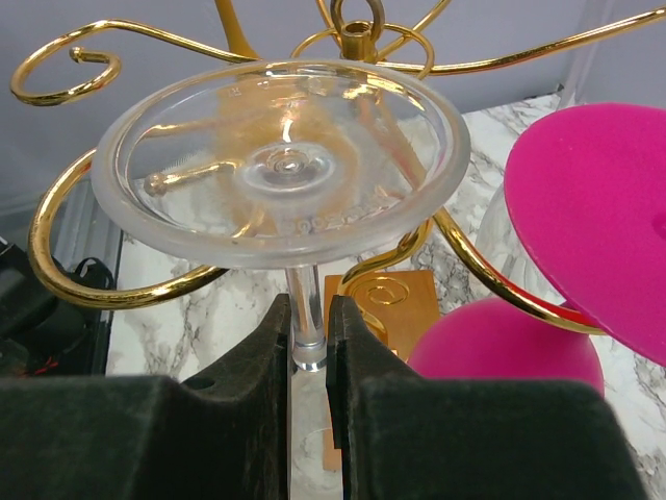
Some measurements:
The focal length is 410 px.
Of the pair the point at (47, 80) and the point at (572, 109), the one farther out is the point at (47, 80).
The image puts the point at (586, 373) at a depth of 13 cm.
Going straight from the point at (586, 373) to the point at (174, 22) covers 57 cm.
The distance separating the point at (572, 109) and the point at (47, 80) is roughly 63 cm.
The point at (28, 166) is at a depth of 60 cm.
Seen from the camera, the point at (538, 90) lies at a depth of 71 cm.
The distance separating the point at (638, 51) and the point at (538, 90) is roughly 17 cm.
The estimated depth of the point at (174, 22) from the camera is 50 cm.
